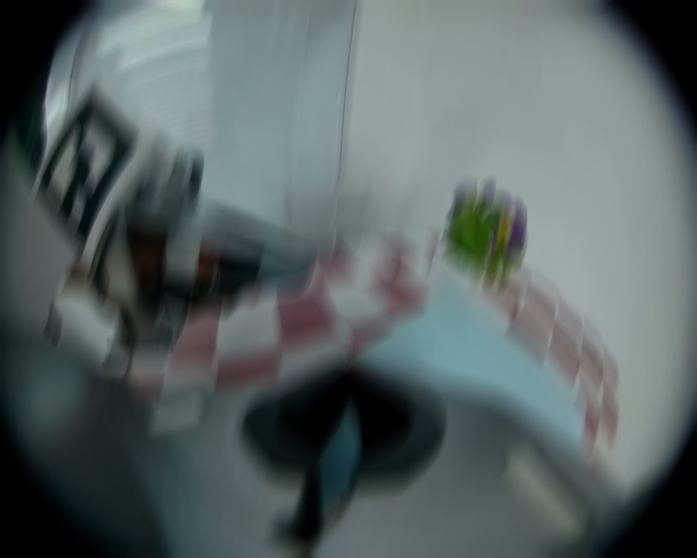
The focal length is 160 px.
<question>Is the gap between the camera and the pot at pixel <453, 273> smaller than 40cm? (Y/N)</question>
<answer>Y</answer>
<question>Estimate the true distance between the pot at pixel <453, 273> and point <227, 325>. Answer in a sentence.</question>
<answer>The actual distance between the pot at pixel <453, 273> and point <227, 325> is close to 29.8cm.</answer>
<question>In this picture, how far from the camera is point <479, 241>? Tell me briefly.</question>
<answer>The distance between the lens and point <479, 241> is 15.6cm.</answer>
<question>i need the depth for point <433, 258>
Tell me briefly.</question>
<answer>Point <433, 258> is at a depth of 24.0cm.</answer>
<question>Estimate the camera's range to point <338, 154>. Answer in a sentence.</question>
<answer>As far as I can tell, point <338, 154> is 52.6cm from the camera.</answer>
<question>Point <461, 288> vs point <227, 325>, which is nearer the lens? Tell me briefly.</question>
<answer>Depth-wise, of point <461, 288> and point <227, 325>, the nearer is point <227, 325>.</answer>
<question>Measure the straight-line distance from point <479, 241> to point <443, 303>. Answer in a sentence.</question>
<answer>The actual distance between point <479, 241> and point <443, 303> is close to 9.6cm.</answer>
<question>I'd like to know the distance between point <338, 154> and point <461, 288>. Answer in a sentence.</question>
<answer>The vector from point <338, 154> to point <461, 288> has a length of 61.6cm.</answer>
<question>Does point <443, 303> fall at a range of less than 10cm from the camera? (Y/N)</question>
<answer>N</answer>
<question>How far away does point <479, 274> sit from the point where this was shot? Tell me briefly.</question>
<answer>The estimated depth of point <479, 274> from the camera is 18.9cm.</answer>
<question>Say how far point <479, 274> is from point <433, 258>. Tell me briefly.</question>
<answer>The straight-line distance between point <479, 274> and point <433, 258> is 7.2cm.</answer>
